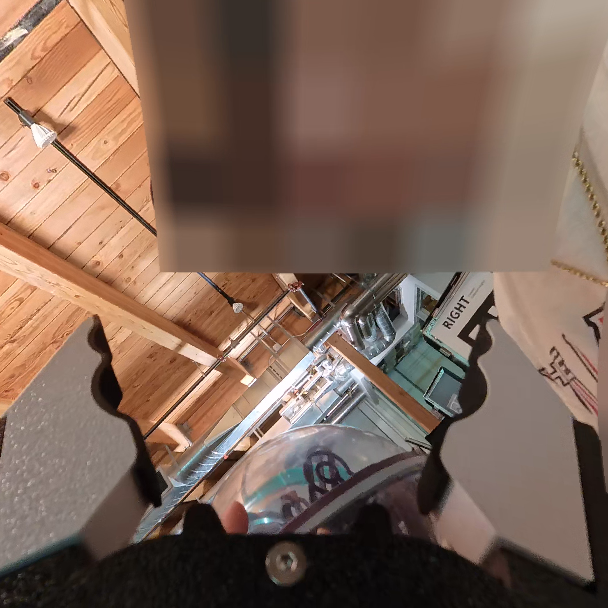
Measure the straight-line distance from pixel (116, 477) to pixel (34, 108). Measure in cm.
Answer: 248.1 centimeters
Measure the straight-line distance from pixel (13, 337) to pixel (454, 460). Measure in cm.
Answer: 313.2 centimeters
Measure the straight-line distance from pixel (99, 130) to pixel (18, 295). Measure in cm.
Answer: 122.6 centimeters
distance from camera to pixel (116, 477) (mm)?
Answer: 60 millimeters
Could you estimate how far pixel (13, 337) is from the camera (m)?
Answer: 2.315 meters
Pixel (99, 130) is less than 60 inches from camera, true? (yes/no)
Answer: no
